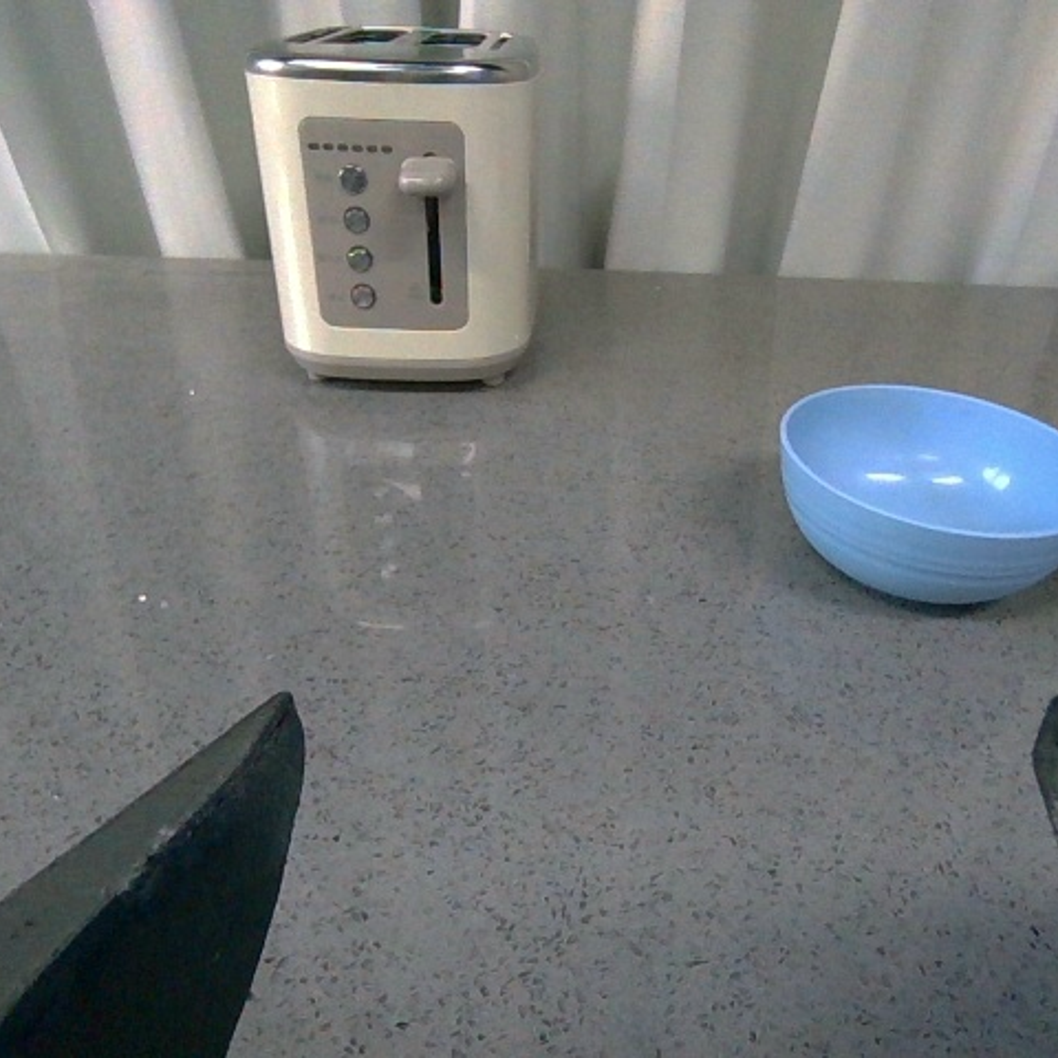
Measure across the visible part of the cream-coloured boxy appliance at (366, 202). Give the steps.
Real span ≈ 14.7 cm
Edges: (266, 202), (535, 204)
Span in the image = sqrt((535 - 266)^2 + (204 - 202)^2) = 269 px
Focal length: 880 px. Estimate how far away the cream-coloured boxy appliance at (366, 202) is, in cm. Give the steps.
Distance = focal length * real span / span in the image = 880 * 14.7 / 269 = 48.1 cm
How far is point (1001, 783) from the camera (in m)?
0.290
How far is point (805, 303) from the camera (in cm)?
72.7
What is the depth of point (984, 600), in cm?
35.3
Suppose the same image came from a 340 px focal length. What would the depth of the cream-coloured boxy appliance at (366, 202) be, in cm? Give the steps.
Distance = focal length * real span / span in the image = 340 * 14.7 / 269 = 18.6 cm
